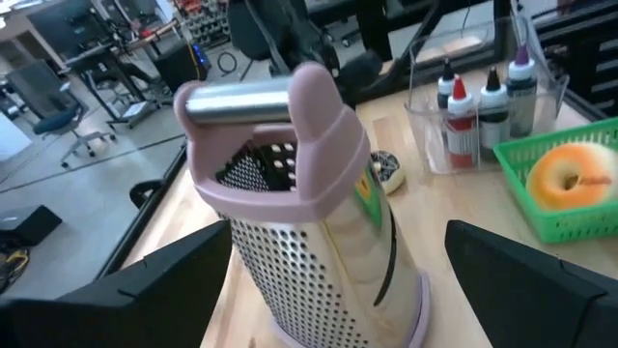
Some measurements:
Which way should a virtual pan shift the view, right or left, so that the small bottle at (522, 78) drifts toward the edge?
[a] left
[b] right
a

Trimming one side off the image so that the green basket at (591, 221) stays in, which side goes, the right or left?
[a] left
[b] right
a

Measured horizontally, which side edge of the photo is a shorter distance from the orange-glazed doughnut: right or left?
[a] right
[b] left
a

